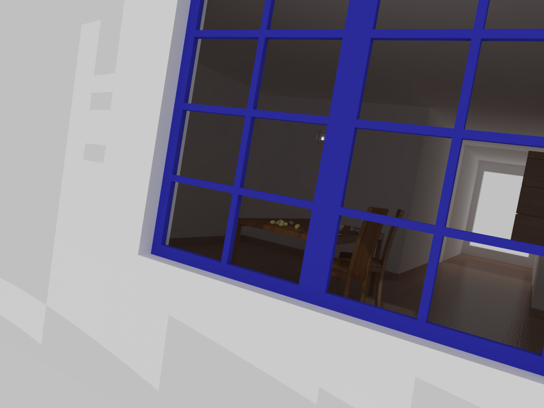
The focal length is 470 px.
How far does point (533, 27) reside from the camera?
10.7ft

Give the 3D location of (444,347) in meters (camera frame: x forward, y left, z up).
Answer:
(1.57, -0.58, -0.48)

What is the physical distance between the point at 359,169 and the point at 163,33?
5.27m

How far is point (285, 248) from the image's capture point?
301 inches

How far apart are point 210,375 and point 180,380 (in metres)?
0.17

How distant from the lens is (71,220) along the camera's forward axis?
2421 millimetres

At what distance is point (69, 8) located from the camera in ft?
8.14

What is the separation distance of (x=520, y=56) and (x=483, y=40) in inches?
109

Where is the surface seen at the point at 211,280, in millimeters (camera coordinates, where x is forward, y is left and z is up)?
(1976, 253, -320)

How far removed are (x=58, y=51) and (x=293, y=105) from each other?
17.8 ft

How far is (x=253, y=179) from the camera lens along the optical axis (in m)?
8.00

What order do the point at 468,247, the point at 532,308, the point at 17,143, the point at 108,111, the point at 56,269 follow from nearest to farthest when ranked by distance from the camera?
the point at 108,111
the point at 56,269
the point at 17,143
the point at 532,308
the point at 468,247

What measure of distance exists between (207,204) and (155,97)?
4924 millimetres

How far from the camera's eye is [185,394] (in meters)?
2.03

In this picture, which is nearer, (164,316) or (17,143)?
(164,316)

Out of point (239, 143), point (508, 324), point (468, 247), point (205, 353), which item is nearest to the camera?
point (205, 353)

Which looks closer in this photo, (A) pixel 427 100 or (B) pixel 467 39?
(B) pixel 467 39

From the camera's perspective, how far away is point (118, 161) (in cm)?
227

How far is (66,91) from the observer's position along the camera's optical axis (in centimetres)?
247

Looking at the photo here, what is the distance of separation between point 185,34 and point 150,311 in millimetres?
1284

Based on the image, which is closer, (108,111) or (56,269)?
(108,111)

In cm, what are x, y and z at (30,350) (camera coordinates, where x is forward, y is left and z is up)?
(255, 131, -79)

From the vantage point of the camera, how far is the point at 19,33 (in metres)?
2.69
